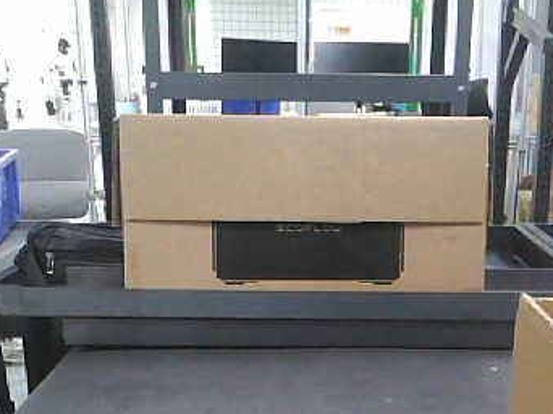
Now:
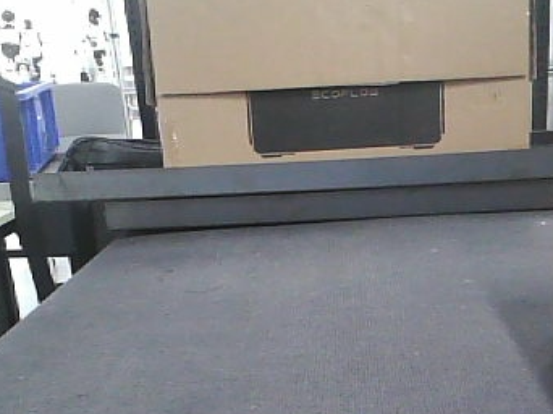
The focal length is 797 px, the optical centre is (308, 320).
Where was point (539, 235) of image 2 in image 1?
[489, 386]
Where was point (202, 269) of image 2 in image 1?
[158, 405]
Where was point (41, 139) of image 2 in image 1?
[2, 211]
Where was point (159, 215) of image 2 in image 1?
[117, 333]
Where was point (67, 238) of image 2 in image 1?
[21, 326]
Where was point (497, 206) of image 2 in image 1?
[450, 343]
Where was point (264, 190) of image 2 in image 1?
[224, 315]
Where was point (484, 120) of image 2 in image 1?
[442, 261]
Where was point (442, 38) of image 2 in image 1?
[405, 183]
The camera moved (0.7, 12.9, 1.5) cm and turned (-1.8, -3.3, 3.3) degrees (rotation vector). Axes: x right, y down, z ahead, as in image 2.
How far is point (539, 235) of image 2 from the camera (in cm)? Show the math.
In image 1: (489, 386)
Lens distortion: small
Corrected for the turn = (489, 386) rotated by (1.8, 3.3, -3.3) degrees = (540, 350)
Disparity in y = 350 - 235 = 115 px
Pixels from centre = 350 - 320 = 30 px
Depth = (focal length * move down - pixels from centre * move ahead) / disparity = (797 * 12.9 - 30 * 1.5) / 115 = (10281.3 - 45) / 115 = 10236.3 / 115 = 89.0 cm
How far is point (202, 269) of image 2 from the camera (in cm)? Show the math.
In image 1: (158, 405)
Lens distortion: small
Corrected for the turn = (158, 405) rotated by (1.8, 3.3, -3.3) degrees = (210, 386)
Disparity in y = 386 - 269 = 117 px
Pixels from centre = 386 - 320 = 66 px
Depth = (focal length * move down - pixels from centre * move ahead) / disparity = (797 * 12.9 - 66 * 1.5) / 117 = (10281.3 - 99) / 117 = 10182.3 / 117 = 87.0 cm
